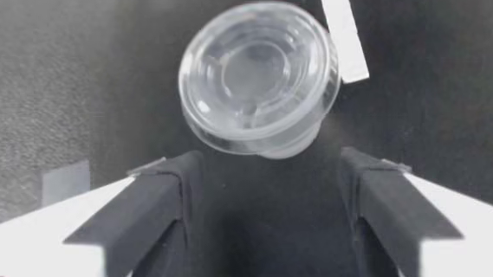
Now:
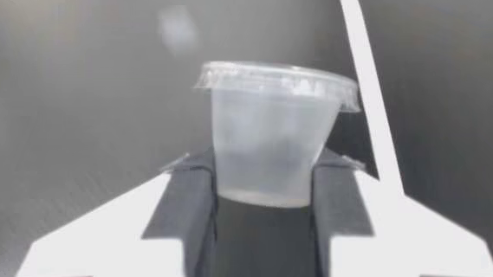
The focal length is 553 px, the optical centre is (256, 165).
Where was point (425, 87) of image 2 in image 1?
out of view
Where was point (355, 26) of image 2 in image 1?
out of view
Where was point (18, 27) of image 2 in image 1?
out of view
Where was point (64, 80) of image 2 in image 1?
out of view
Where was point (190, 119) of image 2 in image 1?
out of view
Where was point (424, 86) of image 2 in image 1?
out of view
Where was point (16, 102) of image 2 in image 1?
out of view
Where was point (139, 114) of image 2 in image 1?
out of view
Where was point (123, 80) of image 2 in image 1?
out of view
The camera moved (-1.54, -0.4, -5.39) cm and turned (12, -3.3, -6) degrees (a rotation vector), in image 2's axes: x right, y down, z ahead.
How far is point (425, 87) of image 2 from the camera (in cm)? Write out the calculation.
In image 1: out of view, so can't triangulate
Depth ≈ 26.0 cm
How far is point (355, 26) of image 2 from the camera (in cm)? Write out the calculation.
In image 1: out of view, so can't triangulate
Depth ≈ 29.7 cm
